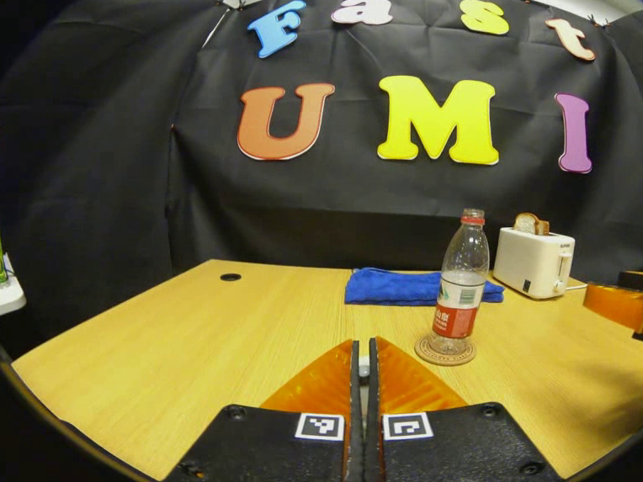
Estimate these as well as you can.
[request] How much farther off is pixel column 381, row 49 than pixel column 503, row 76? Answer in inches.
[reply] 4.1
[request] ok so the table seen at column 209, row 344 and pixel column 276, row 237, which one is further away from the camera in this shot
[reply] pixel column 276, row 237
[request] Work out how far pixel column 382, row 209 is from the camera's viewpoint. Answer in inches.
[reply] 26.5
[request] How far from the camera would you say pixel column 477, row 128 is? Answer in inches.
[reply] 22.6
[request] depth check: pixel column 461, row 183 vs pixel column 257, row 41, which is farther
[reply] pixel column 257, row 41
[request] In the actual world, pixel column 381, row 49 is how far from the table seen at column 209, row 344? Answer in inches.
[reply] 37.3
